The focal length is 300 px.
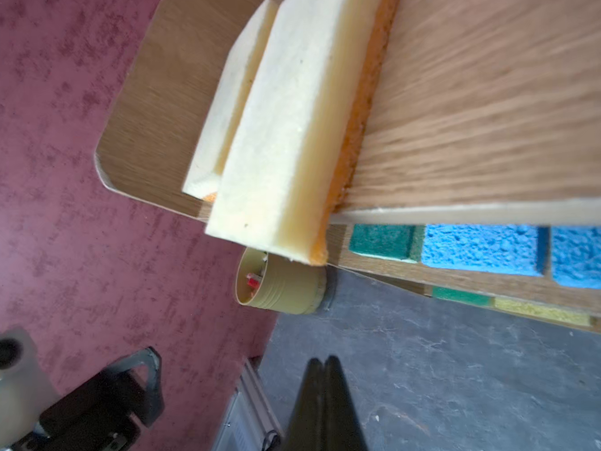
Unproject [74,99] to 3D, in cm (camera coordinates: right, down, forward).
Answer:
(-38.7, -20.4, 52.7)

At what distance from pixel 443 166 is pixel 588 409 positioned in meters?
0.334

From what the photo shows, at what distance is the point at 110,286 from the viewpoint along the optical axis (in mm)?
615

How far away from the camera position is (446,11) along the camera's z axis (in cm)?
7.9

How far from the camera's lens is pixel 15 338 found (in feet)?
0.897

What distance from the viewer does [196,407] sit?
2.469 ft

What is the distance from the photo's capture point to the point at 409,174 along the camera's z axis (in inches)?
2.88

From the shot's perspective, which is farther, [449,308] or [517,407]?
[449,308]

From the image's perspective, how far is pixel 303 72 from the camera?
99 millimetres

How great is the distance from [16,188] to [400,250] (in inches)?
24.47

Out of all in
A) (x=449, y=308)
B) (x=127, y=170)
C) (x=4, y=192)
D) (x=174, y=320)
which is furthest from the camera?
(x=174, y=320)

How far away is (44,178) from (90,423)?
1.400ft

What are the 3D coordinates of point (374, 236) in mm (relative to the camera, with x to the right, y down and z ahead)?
(66, 9, 264)

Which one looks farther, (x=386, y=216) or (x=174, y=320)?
(x=174, y=320)

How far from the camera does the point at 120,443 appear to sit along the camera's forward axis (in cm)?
28.9

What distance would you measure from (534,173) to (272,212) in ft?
0.205

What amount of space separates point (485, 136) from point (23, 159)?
67.8cm

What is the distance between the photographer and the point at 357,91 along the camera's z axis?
0.094 m

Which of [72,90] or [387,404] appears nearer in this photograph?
[387,404]

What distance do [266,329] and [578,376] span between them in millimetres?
635

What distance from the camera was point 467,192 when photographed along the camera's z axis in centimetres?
5.9

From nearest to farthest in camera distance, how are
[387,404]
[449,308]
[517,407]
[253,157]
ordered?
[253,157]
[517,407]
[449,308]
[387,404]

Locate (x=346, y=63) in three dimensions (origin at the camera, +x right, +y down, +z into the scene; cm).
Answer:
(1.5, -4.8, 9.1)
